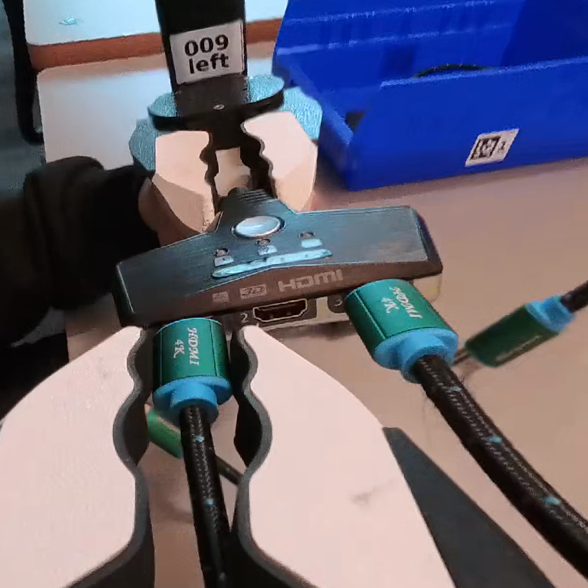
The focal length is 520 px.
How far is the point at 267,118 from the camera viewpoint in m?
0.27

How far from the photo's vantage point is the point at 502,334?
197 millimetres

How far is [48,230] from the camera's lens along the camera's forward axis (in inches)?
13.41

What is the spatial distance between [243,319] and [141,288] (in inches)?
1.19

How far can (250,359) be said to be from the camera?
0.372 feet

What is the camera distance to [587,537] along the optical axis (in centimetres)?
8.5

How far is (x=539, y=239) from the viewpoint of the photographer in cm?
50.5

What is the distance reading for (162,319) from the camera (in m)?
0.14

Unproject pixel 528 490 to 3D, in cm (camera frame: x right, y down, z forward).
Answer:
(3.8, 3.4, 9.2)

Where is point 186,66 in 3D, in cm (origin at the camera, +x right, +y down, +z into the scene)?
(-6.4, -12.3, 30.2)

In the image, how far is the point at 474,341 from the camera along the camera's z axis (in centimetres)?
21.1

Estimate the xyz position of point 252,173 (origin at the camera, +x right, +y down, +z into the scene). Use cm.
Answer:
(-2.4, -5.6, 26.1)

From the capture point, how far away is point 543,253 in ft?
1.61
